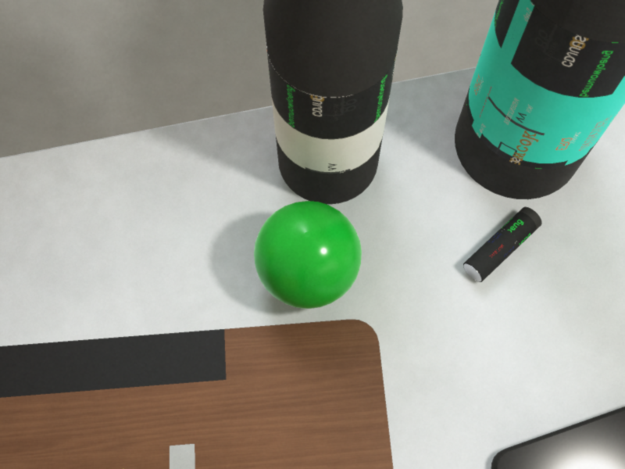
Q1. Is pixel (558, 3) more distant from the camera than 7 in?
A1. Yes

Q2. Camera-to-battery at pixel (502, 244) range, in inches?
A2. Roughly 16 in

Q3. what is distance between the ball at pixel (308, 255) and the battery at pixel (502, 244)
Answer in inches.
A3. Roughly 5 in

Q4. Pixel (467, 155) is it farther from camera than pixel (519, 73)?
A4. Yes

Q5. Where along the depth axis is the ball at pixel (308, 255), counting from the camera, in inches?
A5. Roughly 14 in

